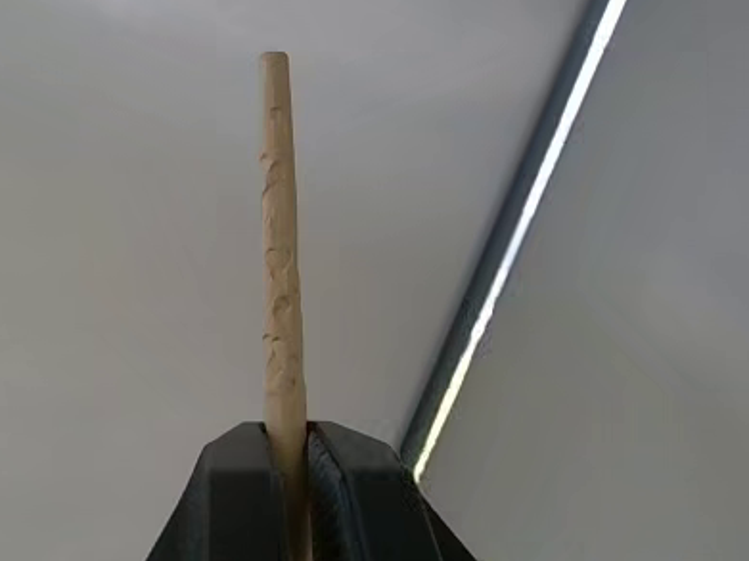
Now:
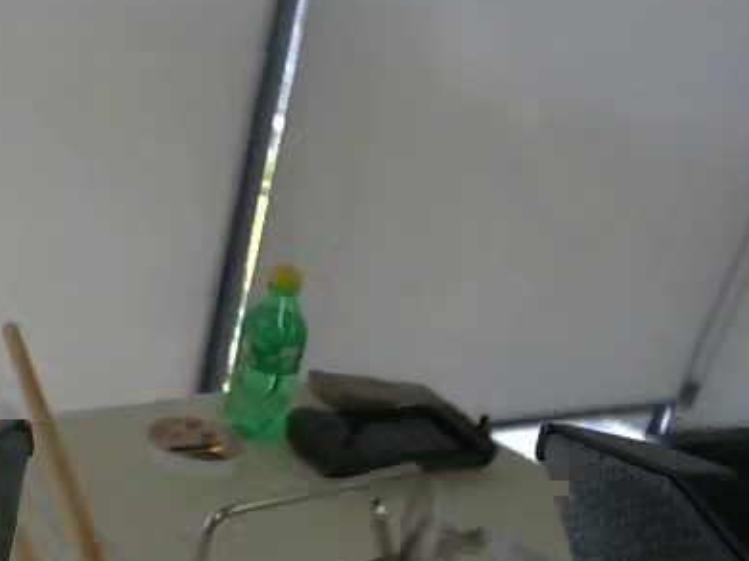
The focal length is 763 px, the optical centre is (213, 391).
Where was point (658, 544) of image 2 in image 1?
on the gripper
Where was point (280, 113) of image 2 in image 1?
[467, 357]
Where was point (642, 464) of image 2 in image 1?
on the gripper
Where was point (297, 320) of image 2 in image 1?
out of view
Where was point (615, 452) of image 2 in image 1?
on the gripper
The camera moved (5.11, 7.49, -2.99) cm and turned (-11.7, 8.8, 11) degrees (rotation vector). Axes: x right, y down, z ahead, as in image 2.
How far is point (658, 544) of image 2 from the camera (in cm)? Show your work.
Same point in image 1: it moves with the camera, so can't triangulate
Depth: about 7.8 cm
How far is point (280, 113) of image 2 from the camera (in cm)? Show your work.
Same point in image 1: (467, 357)
Lens distortion: small
Corrected for the turn = (467, 357) rotated by (11.7, -8.8, -11) degrees = (323, 165)
Parallax in y = 165 - 113 = 52 px
Pixels from centre = 165 - 391 = -226 px
Depth = (focal length * move down - pixels from centre * move ahead) / parallax = (763 * 7.49 - (-226) * (-2.99)) / 52 = (5714.87 - 675.74) / 52 = 5039.13 / 52 = 96.9 cm
